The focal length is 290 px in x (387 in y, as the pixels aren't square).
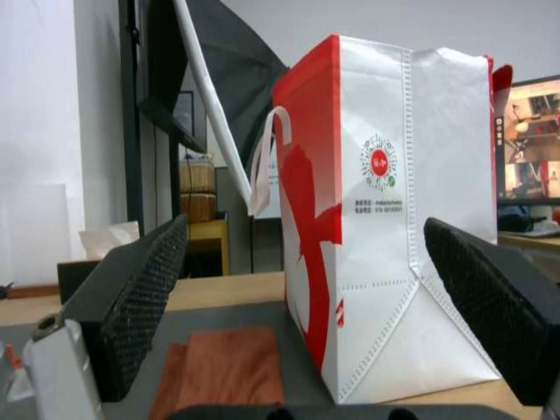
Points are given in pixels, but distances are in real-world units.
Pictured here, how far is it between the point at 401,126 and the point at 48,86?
96.6 cm

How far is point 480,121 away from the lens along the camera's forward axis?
0.32m

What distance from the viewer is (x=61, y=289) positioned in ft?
2.25

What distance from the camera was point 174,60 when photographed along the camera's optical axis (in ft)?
3.63

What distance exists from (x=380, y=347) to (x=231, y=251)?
8.205 ft

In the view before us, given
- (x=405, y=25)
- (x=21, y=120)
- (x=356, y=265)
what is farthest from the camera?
(x=405, y=25)

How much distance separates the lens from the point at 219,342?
1.351 ft

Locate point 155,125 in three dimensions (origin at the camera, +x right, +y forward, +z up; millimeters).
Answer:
(-491, 1112, 256)

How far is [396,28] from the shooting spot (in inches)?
106.18

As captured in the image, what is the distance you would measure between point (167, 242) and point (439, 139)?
0.31 m

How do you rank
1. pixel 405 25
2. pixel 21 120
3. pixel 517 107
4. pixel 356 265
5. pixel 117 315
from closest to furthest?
pixel 117 315, pixel 356 265, pixel 21 120, pixel 517 107, pixel 405 25

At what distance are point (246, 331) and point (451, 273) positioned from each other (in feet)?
1.25

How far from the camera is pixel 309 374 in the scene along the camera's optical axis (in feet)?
1.20

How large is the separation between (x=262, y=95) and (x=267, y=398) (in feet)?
3.02

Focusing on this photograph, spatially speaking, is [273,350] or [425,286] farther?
[273,350]

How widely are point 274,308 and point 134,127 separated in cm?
71.0

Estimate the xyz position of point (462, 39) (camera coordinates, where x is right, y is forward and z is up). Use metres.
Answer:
(1.725, 2.691, 1.237)

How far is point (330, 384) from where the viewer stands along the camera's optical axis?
320 mm

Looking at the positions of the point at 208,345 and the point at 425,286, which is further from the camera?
the point at 208,345

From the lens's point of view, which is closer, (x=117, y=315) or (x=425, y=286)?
(x=117, y=315)

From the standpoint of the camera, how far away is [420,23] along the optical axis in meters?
2.69

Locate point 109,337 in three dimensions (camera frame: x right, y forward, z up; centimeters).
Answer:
(-4.1, 6.8, -2.2)

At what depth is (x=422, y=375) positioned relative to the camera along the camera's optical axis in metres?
0.32
